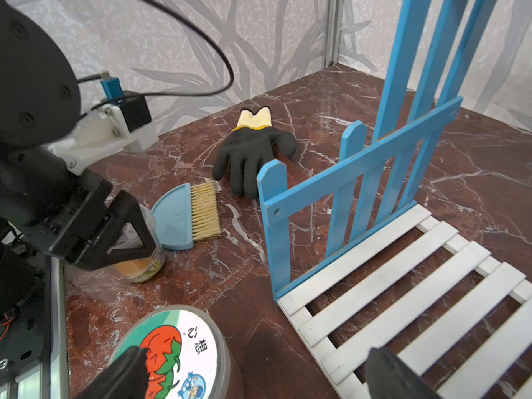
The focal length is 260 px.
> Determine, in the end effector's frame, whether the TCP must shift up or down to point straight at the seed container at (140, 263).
down
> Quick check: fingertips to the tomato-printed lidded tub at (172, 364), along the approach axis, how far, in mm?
50 millimetres
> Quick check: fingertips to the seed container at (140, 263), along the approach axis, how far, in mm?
166 millimetres
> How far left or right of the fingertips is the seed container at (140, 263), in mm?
128 millimetres to the left
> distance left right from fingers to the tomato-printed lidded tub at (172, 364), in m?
0.058 metres to the left
